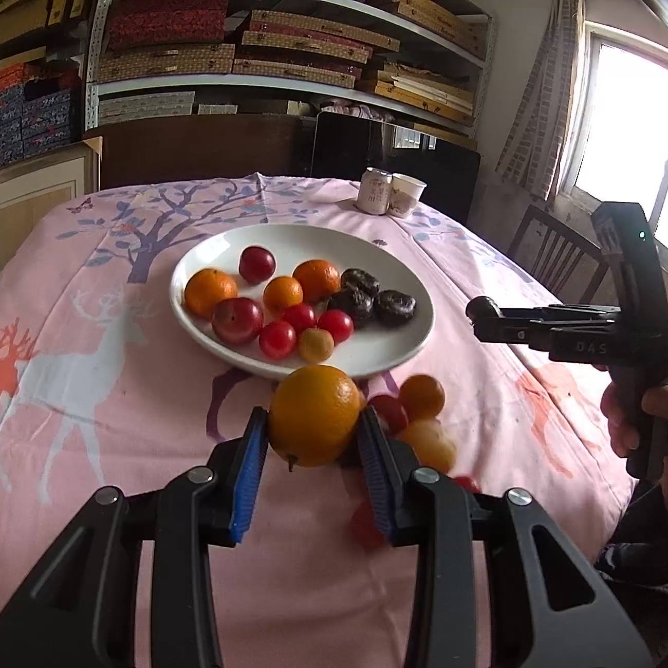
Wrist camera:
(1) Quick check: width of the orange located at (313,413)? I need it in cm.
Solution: 3.5 cm
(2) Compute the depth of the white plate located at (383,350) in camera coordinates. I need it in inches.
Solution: 11.0 in
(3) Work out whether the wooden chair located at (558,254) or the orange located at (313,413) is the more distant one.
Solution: The wooden chair
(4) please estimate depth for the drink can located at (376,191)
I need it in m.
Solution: 0.575 m
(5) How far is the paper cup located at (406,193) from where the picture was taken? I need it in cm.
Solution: 58.3 cm
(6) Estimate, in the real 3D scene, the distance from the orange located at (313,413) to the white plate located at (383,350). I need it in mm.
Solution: 172 mm
